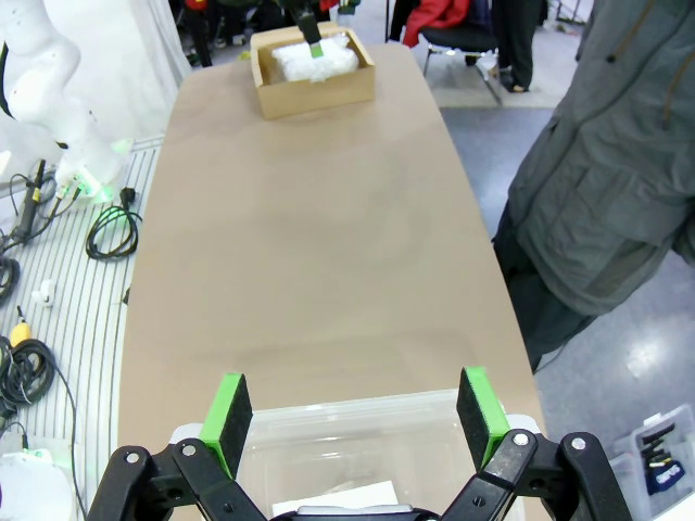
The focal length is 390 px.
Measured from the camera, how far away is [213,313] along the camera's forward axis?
1.861ft

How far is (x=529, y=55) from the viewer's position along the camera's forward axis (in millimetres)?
2100

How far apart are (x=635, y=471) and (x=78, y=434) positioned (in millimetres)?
1684

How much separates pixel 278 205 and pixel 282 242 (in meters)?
0.077

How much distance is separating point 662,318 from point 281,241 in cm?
182.5

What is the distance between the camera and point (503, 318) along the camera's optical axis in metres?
0.543

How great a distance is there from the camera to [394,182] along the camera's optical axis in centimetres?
67.8

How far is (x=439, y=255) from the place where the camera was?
60.0 centimetres

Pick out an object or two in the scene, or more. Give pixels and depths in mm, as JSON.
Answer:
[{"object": "table", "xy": [304, 217], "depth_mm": 648}]

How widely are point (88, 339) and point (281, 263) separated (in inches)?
18.50

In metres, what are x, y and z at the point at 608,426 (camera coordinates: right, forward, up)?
(1.043, 1.252, -0.631)

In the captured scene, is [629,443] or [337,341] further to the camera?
[629,443]

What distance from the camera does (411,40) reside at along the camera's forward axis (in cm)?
203.6

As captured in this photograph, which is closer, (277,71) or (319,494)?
(319,494)

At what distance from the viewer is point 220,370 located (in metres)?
0.521

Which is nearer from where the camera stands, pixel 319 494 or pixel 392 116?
pixel 319 494

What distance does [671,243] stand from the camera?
0.482 m

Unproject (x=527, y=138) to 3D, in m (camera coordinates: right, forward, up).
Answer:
(1.029, 2.031, 0.744)
